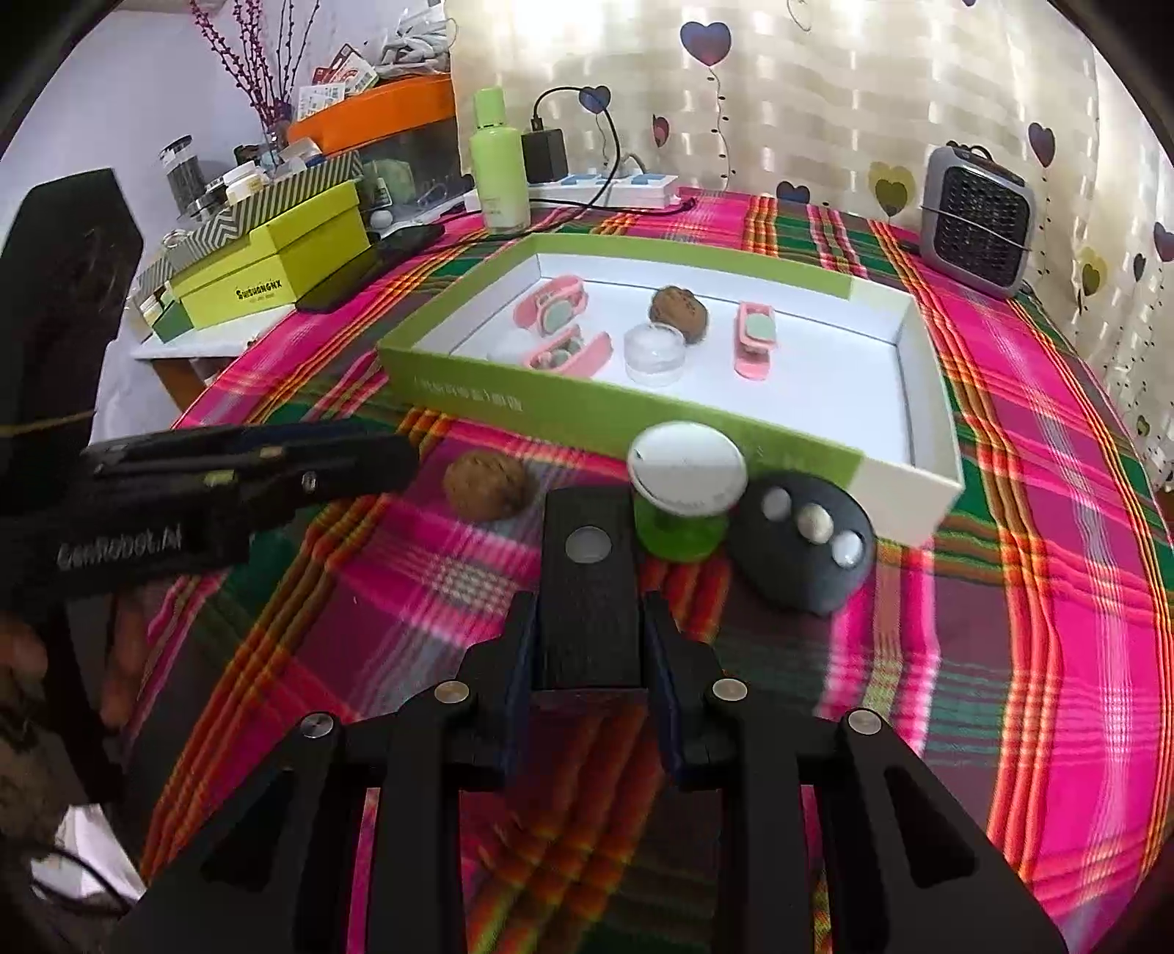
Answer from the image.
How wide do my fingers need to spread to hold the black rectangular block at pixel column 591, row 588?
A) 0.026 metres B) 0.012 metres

A

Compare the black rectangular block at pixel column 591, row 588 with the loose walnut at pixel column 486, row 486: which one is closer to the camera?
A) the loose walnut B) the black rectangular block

B

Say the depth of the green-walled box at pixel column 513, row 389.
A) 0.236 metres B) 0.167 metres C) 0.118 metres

B

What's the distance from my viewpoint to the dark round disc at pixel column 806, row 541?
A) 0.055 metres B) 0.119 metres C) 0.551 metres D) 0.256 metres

B

